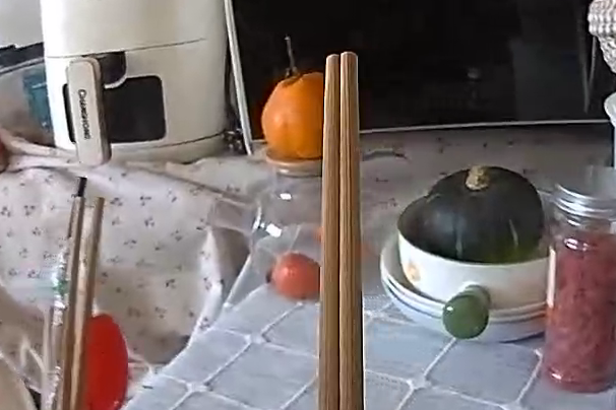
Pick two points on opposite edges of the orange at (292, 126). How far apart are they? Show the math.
Actual size ≈ 6.9 cm
Endpoints: (292, 74), (292, 158)
Size in pixels = 158 − 74 = 84 px
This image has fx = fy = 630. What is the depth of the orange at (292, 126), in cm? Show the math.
Distance = focal length × actual size ÷ size in pixels = 630 × 6.9 ÷ 84 = 51.8 cm
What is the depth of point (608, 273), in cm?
36.6
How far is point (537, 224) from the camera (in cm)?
46.8
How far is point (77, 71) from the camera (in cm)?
57.3
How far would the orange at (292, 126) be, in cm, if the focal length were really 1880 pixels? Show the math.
Distance = focal length × actual size ÷ size in pixels = 1880 × 6.9 ÷ 84 = 154.4 cm
